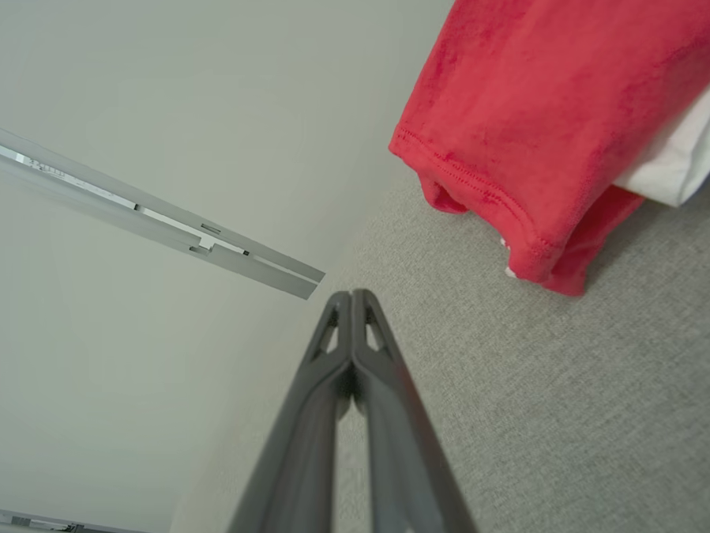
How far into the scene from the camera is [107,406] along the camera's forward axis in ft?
3.01

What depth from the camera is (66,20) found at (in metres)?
0.53

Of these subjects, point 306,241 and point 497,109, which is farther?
point 306,241

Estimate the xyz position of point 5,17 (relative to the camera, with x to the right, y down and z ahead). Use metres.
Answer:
(-0.501, -0.358, 0.514)

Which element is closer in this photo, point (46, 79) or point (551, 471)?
point (551, 471)

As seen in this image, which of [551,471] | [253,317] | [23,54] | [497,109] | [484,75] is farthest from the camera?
[253,317]

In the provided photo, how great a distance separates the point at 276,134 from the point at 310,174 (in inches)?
3.56

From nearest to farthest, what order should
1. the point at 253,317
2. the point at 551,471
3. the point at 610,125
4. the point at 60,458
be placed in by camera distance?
the point at 610,125 < the point at 551,471 < the point at 253,317 < the point at 60,458

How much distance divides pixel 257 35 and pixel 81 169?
1.219 ft

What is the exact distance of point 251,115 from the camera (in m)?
0.63

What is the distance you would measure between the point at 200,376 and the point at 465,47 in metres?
0.90

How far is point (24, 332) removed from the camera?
783 mm

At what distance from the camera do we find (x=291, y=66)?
0.60 m

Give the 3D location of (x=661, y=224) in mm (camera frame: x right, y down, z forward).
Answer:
(124, -17, 160)

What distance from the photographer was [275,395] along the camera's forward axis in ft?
1.44

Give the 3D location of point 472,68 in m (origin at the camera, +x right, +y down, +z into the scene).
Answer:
(0.064, -0.108, 0.215)

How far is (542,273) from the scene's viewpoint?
0.16m

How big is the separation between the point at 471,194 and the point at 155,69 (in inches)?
22.78

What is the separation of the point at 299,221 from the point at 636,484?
66.1 cm

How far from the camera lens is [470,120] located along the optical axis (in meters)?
0.21

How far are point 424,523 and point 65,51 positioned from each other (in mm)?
750

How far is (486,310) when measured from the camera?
0.22 m

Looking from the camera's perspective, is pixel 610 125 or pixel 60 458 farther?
pixel 60 458
